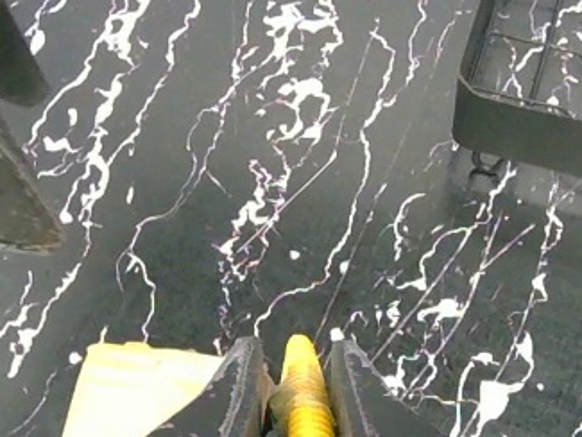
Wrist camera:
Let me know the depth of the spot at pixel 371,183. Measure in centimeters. The spot at pixel 371,183 sits about 37.9 centimeters away.
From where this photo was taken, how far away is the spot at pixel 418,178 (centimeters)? 37.6 centimeters or so.
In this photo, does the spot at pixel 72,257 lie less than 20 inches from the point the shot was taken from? Yes.
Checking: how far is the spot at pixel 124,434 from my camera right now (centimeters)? Looks like 26.5 centimeters.
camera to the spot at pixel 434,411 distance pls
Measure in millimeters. Maybe 324 millimeters.
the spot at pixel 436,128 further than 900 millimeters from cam No.
